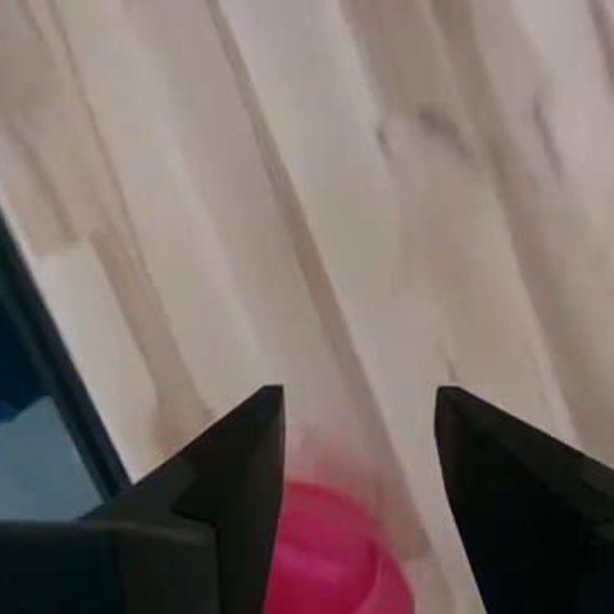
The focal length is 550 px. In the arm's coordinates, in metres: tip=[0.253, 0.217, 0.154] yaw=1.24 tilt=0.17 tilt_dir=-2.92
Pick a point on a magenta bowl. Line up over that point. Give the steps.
Magenta bowl: pixel (331, 550)
Where the gripper would land: (361, 279)
Gap right in the picture ≈ -0.012 m
Gap up in the picture ≈ -0.131 m
Picture right, in the arm's axes = (cos(yaw), sin(yaw)) = (cos(1.24), sin(1.24)) = (0.325, 0.946)
Picture up, in the arm's axes = (-sin(yaw), cos(yaw)) = (-0.946, 0.325)
Move = gap right × picture right + gap up × picture up = -0.012 × (0.325, 0.946) + (-0.131) × (-0.946, 0.325) = (0.120, -0.054) m
New position = tip + move = (0.253, 0.217) + (0.120, -0.054) = (0.373, 0.163) m
Length of the move = √(0.120² + (-0.054)²) = 0.132 m
Lined up before moving (within 0.02 m)? 0.132 ≥ 0.02, so no
